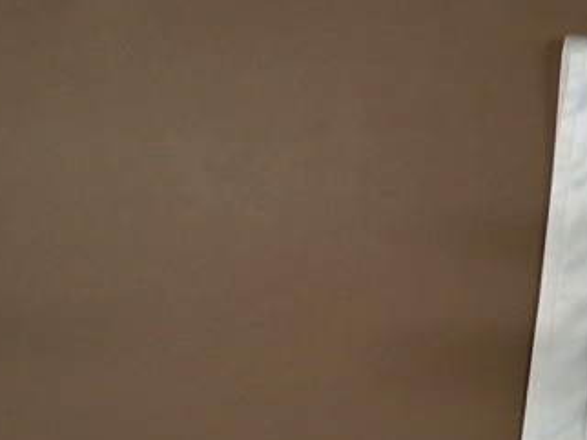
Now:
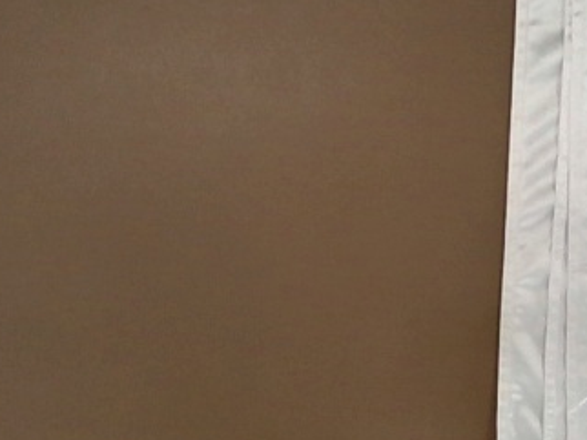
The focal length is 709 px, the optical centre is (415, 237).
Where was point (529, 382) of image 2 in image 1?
out of view
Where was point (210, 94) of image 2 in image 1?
[141, 338]
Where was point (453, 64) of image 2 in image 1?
[457, 328]
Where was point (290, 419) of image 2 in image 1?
out of view
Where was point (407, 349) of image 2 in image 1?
out of view
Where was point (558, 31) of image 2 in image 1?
out of view
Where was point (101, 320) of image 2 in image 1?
out of view
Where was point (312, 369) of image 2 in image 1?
out of view
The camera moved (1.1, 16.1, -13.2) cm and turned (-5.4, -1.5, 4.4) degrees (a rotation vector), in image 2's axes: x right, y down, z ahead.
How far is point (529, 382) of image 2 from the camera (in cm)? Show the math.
Match in image 1: out of view, so can't triangulate
Depth ≈ 64.3 cm
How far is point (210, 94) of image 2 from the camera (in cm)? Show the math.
Match in image 1: (141, 338)
Lens distortion: small
With the camera's turn undone = (141, 338) rotated by (5.4, 1.5, -4.4) degrees = (171, 289)
Disparity in y = 289 - 94 = 195 px
Pixels from centre = 289 - 237 = 52 px
Depth = (focal length * move down - pixels from centre * move ahead) / disparity = (709 * 16.1 - 52 * (-13.2)) / 195 = (11414.9 - (-686.4)) / 195 = 12101.3 / 195 = 62.1 cm
